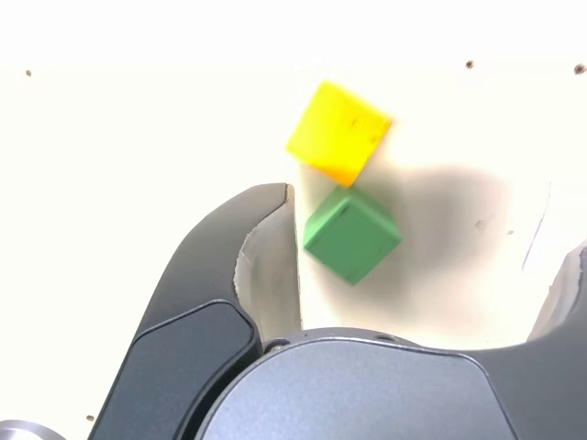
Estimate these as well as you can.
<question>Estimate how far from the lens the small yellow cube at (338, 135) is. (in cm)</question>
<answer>Approx. 17.9 centimetres.</answer>
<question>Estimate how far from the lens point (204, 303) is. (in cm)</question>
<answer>Approx. 7.3 centimetres.</answer>
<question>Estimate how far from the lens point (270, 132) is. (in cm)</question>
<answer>Approx. 22.1 centimetres.</answer>
